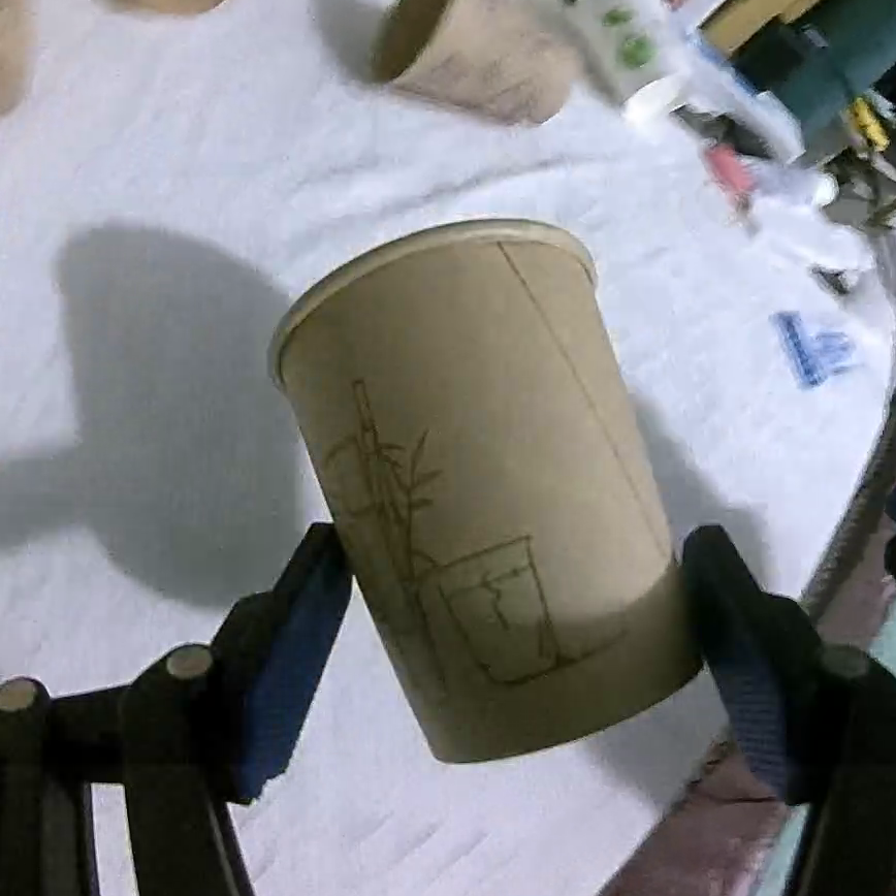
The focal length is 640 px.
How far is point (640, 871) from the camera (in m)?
0.564
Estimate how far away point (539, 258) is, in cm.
10.9
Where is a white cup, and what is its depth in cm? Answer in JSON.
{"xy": [625, 44], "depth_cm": 36.9}
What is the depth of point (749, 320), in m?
0.376
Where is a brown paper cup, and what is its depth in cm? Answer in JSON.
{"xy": [480, 483], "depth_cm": 9.3}
